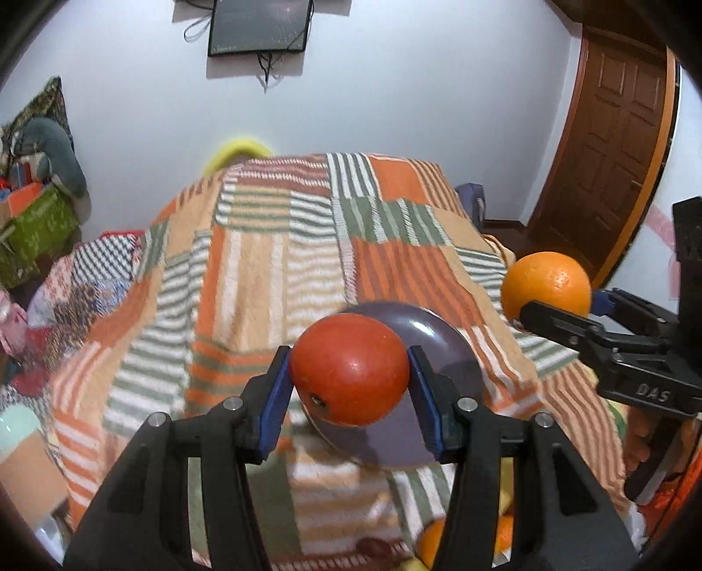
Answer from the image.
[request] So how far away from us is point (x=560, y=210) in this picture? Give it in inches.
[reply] 60.8 inches
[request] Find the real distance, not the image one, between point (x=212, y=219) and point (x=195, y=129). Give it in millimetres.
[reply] 918 millimetres
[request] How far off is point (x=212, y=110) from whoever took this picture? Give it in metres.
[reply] 0.866 metres
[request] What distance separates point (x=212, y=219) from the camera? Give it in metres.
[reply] 0.359 metres
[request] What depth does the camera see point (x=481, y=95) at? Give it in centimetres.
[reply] 113.3 centimetres
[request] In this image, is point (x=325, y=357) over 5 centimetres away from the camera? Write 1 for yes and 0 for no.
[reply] 1
